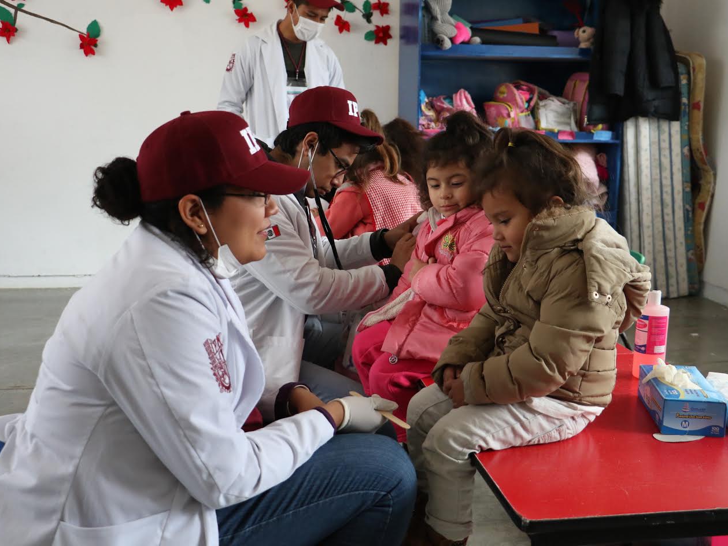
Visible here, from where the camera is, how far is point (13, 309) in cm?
458

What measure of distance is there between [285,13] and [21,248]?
2615 mm

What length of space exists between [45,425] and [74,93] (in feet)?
14.4

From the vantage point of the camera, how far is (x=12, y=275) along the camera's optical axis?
5164 mm

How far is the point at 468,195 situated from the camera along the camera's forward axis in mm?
2097

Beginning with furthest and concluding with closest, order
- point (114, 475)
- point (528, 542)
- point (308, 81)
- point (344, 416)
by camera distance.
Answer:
point (308, 81), point (528, 542), point (344, 416), point (114, 475)

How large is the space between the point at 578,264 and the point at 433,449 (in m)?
0.49

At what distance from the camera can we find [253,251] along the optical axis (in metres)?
1.33

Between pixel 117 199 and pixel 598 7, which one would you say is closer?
pixel 117 199

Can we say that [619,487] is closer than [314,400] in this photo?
Yes

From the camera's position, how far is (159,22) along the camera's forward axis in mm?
4882

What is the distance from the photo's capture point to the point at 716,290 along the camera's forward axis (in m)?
4.62

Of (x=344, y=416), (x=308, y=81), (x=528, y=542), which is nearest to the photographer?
(x=344, y=416)

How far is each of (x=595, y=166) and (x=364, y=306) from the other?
121 inches

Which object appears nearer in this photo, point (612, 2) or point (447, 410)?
point (447, 410)

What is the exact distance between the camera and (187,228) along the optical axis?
1.24m

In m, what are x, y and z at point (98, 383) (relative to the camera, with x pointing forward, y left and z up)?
(1.12, 0.43, -0.18)

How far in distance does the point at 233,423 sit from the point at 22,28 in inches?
182

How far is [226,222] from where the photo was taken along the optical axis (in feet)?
4.17

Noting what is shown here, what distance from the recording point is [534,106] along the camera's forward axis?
4.67 meters

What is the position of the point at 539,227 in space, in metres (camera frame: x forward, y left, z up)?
(1.44, -0.37, 0.10)

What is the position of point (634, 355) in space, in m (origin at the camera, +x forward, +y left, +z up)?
(1.92, -0.75, -0.23)

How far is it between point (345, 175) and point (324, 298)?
2.26 ft
